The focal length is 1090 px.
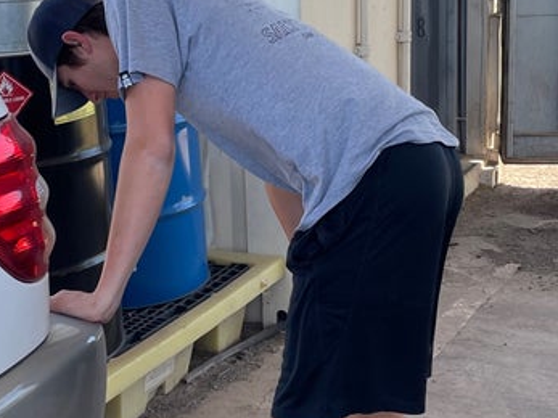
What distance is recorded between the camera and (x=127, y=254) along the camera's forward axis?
203 cm

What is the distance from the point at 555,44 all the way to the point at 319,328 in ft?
15.9

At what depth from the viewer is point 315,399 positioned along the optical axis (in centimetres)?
222

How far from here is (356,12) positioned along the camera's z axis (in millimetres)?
4643

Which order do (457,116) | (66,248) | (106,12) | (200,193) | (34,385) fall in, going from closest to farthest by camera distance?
(34,385), (106,12), (66,248), (200,193), (457,116)

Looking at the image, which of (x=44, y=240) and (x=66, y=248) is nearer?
(x=44, y=240)

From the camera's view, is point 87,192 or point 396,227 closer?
point 396,227

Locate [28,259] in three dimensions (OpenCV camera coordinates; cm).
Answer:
(-42, 8, 179)

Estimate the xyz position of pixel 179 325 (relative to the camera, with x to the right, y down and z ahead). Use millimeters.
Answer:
(-320, 375, 3475)

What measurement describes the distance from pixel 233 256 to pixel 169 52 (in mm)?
2273

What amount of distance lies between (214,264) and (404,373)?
209 cm

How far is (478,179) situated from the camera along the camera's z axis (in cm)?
723

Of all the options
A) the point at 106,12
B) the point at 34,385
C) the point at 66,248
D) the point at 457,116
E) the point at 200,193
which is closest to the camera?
the point at 34,385

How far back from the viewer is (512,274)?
5.25 m

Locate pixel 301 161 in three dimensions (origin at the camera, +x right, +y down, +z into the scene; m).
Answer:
(0.04, -0.09, 2.14)

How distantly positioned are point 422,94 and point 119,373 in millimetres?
4433

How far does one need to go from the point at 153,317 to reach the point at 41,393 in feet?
6.16

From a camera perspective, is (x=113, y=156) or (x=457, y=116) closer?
(x=113, y=156)

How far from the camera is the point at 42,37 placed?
2.10m

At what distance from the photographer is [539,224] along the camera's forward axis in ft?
20.5

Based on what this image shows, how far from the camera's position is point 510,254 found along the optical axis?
5.61 m

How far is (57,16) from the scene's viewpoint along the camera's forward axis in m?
2.10

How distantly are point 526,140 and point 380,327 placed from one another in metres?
4.92
